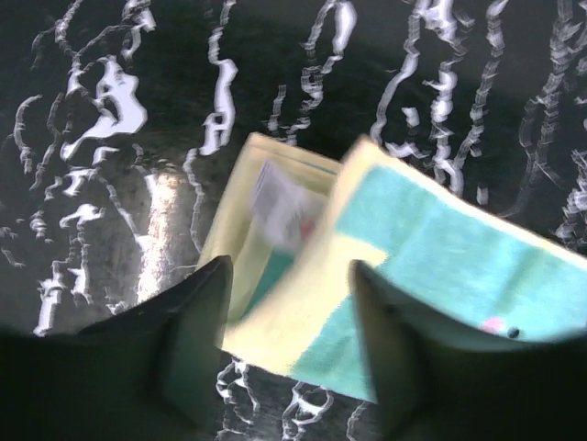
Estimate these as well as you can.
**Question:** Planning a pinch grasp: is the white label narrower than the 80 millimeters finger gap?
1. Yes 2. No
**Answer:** 1. Yes

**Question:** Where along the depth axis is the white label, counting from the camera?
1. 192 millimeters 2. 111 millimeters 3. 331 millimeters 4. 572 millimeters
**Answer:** 1. 192 millimeters

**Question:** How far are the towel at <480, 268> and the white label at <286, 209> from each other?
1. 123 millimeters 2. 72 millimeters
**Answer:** 1. 123 millimeters

